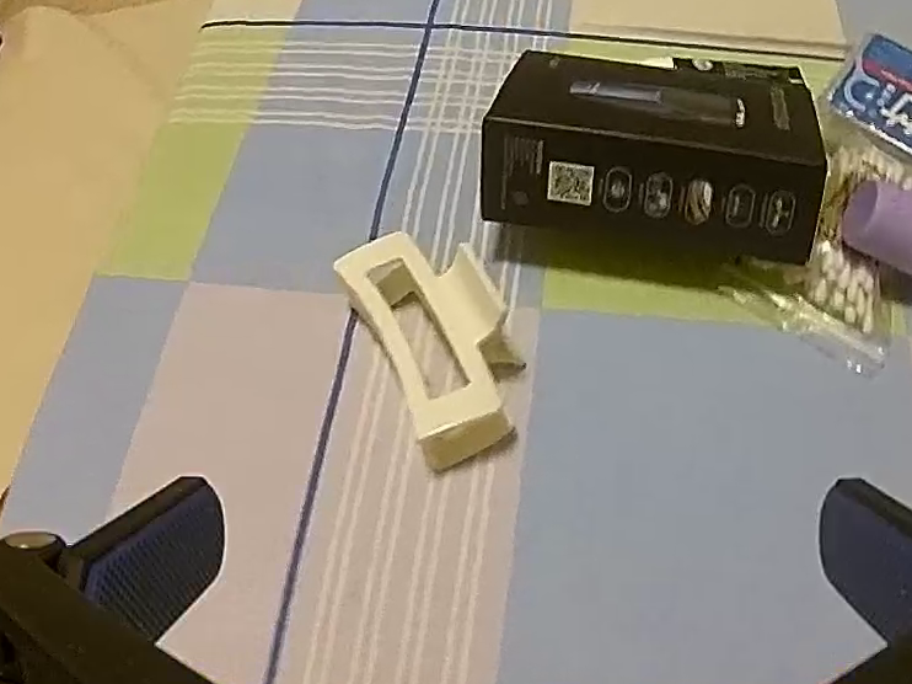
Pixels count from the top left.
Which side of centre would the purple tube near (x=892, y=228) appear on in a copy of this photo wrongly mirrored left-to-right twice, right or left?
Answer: right
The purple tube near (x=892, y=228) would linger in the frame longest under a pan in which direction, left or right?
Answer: right
